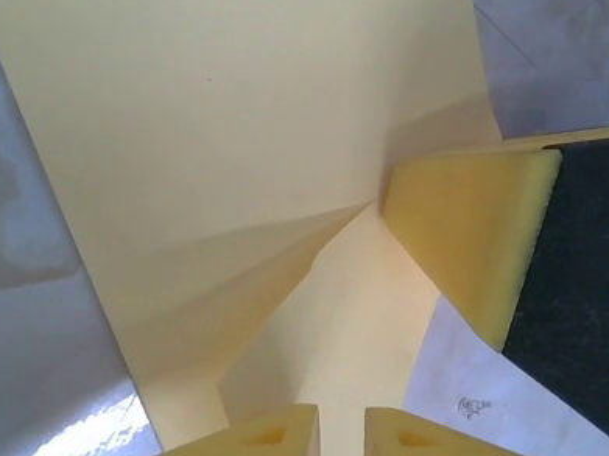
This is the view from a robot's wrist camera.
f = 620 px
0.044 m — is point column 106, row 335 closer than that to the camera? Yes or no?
No.
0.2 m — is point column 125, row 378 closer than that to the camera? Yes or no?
Yes.
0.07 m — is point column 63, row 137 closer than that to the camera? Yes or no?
No.
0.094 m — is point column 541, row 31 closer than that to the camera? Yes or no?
No.
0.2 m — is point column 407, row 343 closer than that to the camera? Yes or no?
Yes.
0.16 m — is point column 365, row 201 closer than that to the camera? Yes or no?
Yes.
